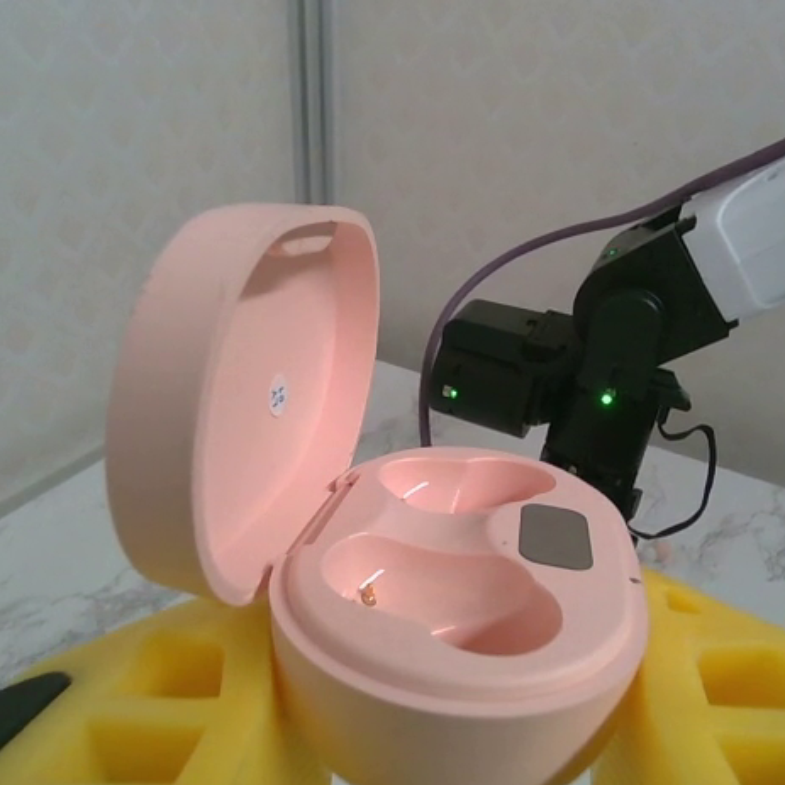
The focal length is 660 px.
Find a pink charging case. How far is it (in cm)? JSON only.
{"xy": [455, 597], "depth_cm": 7.8}
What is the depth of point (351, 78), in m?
0.732
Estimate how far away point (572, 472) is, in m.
0.369
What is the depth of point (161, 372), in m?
0.061
